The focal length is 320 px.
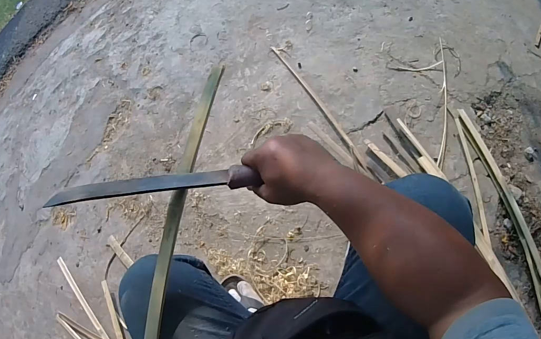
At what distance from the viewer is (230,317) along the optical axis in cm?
43.7

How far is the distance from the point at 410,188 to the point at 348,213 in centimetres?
10.8

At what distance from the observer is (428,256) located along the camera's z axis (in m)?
0.279

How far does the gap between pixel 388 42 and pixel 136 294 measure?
1.012 meters

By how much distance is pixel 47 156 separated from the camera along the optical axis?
1.100 meters

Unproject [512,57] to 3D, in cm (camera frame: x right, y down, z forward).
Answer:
(81.9, -43.4, 84.3)

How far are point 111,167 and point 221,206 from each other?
17.41 inches

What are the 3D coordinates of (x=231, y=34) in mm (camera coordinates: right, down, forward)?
(-146, -517, 1149)

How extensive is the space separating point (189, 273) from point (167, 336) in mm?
106

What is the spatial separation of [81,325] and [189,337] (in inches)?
26.10

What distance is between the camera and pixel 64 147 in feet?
3.637

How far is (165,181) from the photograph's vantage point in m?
0.408

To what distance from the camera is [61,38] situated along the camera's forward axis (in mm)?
1546

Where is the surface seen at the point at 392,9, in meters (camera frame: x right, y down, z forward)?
(0.442, -0.620, 1.051)

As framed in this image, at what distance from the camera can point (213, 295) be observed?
0.456m

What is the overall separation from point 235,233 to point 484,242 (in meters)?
0.651

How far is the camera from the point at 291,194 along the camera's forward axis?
38.0 cm

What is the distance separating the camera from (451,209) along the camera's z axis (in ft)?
1.166
